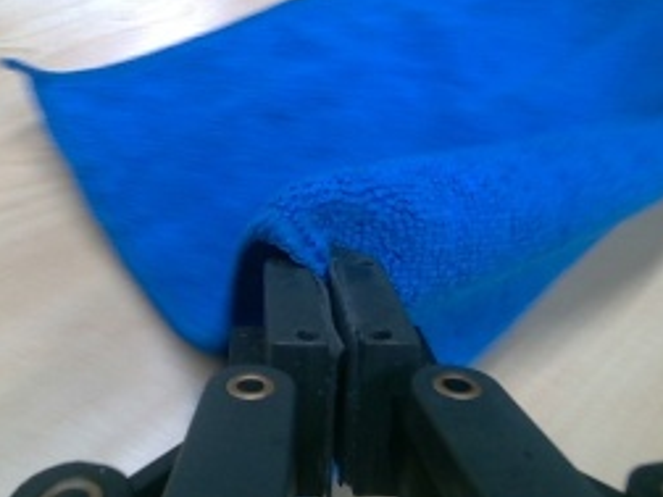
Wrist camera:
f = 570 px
In this image, the depth of the spot at (401, 24) is roughly two hundred fifty-seven millimetres.
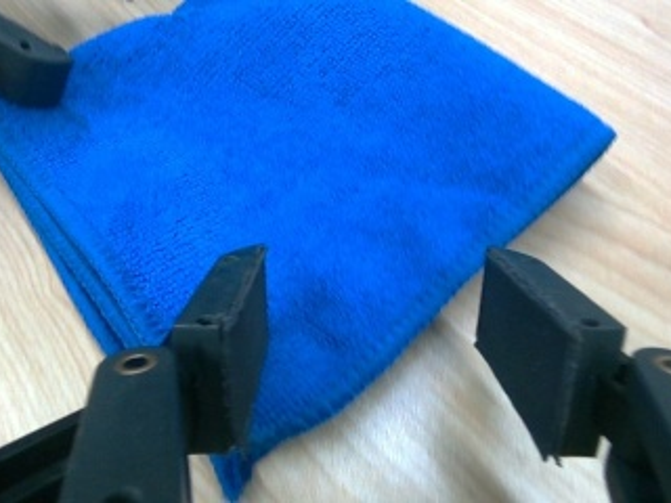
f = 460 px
In this image, the depth of the spot at (162, 156) is roughly one hundred thirty-four millimetres.
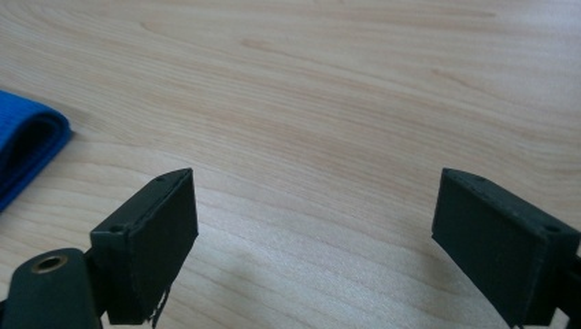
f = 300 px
In this image, the depth of the spot at (409, 87) is roughly one hundred fifty-four millimetres.
